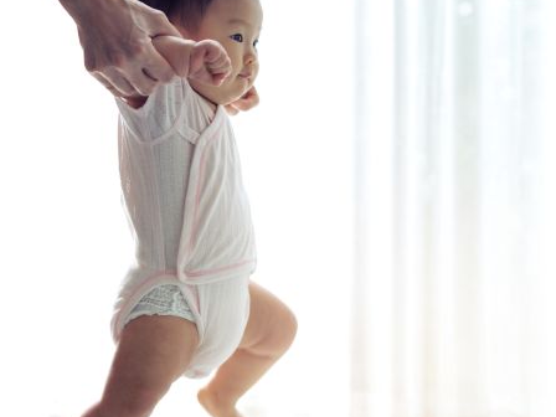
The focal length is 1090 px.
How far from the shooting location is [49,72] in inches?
79.2

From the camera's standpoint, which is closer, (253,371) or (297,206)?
(253,371)

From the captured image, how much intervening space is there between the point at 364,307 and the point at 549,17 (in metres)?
0.62

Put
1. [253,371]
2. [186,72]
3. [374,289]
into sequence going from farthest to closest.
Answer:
1. [374,289]
2. [253,371]
3. [186,72]

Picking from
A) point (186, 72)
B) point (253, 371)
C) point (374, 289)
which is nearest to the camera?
point (186, 72)

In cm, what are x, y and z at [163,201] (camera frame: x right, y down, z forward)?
(-15, -1, 139)

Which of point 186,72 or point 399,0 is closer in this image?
point 186,72

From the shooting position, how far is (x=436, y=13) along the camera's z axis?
6.53 ft

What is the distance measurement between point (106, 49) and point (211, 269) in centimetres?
32

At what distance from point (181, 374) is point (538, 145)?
35.4 inches

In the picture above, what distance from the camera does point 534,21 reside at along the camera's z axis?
1996 millimetres

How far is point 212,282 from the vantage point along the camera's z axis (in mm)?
1397

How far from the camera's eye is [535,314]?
1989 millimetres

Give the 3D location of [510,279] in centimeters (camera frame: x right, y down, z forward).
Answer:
(43, 13, 199)

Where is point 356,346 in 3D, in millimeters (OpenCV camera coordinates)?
(143, 252, 1981)

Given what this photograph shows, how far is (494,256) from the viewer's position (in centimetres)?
199

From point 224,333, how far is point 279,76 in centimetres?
72

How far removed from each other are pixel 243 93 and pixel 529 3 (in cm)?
75

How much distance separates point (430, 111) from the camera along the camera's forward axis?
1993 mm

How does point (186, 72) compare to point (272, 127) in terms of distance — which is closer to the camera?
point (186, 72)

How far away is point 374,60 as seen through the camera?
1.98 metres

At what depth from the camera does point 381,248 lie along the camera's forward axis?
198 centimetres

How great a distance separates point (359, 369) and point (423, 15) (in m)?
0.65
